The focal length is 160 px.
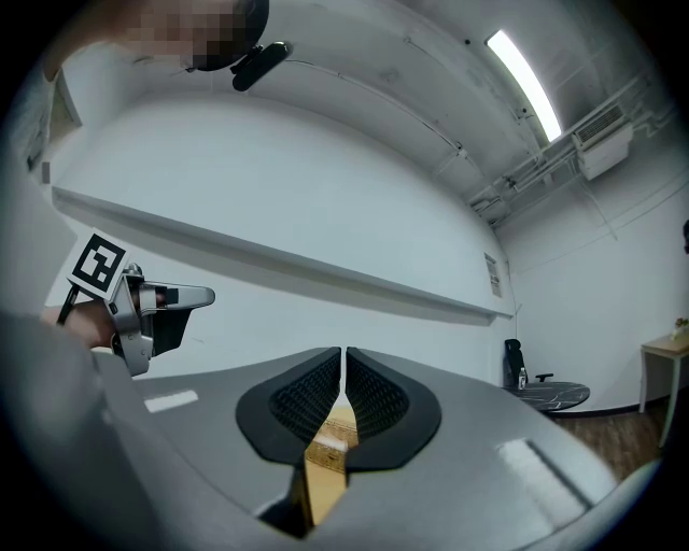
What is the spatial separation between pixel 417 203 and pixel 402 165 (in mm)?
547

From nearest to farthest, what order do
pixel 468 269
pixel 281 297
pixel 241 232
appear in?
1. pixel 241 232
2. pixel 281 297
3. pixel 468 269

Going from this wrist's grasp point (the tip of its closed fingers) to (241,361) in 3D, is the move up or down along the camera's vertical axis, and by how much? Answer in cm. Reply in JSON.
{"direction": "down", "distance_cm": 37.3}

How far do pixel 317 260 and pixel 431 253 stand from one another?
0.91 m

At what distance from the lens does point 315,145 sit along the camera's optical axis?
1.08 m

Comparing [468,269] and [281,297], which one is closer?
[281,297]

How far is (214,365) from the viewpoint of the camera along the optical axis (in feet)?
1.84

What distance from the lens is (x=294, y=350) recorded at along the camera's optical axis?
0.75 metres

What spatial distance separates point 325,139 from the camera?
3.792ft

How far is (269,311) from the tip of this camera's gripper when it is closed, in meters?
0.77

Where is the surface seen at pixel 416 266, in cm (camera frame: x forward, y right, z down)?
(105.7, 47.6, -2.6)

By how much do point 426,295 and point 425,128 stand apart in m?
1.69

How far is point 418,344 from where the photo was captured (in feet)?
3.50

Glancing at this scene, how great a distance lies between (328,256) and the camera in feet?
2.65

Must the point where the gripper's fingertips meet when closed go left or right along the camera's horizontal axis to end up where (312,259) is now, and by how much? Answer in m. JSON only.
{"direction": "left", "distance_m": 0.156}

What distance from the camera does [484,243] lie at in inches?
73.10

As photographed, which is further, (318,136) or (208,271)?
(318,136)

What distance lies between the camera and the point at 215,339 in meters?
0.61

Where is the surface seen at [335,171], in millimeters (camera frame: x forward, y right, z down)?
(1052, -78, -702)

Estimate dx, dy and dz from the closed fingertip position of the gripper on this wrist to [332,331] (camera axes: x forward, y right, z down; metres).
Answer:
(0.753, -0.071, 0.289)

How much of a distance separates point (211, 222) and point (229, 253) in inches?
7.69

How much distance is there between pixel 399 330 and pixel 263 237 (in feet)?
3.31

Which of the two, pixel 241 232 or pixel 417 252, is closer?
pixel 241 232

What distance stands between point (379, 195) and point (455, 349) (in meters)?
1.49

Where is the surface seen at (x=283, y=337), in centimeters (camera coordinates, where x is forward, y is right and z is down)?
(74.8, -31.2, 33.6)

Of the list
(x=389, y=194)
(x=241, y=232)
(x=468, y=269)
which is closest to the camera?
(x=241, y=232)

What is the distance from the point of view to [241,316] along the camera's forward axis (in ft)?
2.28
